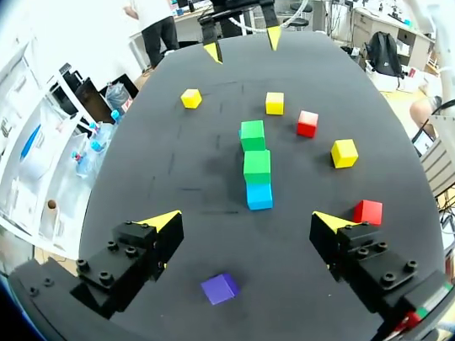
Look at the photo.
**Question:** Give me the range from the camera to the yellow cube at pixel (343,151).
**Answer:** Measured from the camera, the yellow cube at pixel (343,151) is 22.1 centimetres away.

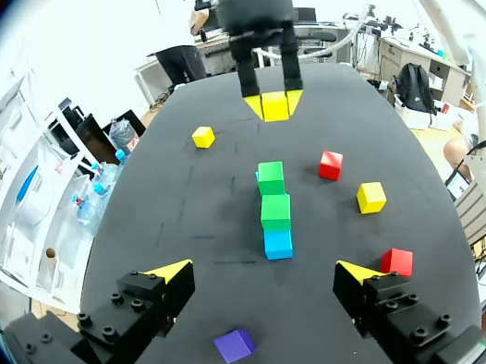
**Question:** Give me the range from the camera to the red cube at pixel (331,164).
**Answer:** Measured from the camera, the red cube at pixel (331,164) is 26.0 centimetres away.

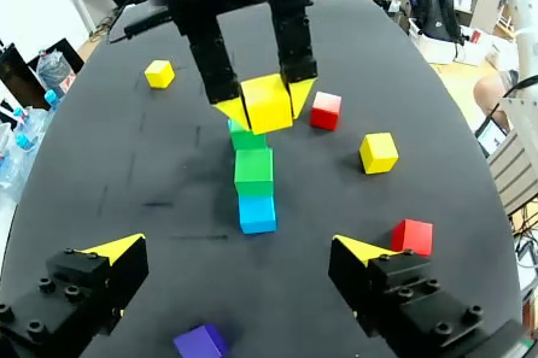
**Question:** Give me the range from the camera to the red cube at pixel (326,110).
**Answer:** Measured from the camera, the red cube at pixel (326,110) is 26.0 centimetres away.

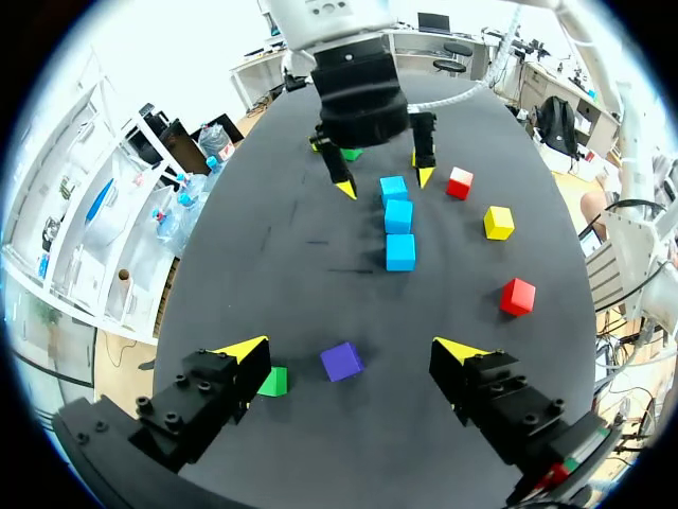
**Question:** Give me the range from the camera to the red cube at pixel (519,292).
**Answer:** Measured from the camera, the red cube at pixel (519,292) is 18.3 centimetres away.

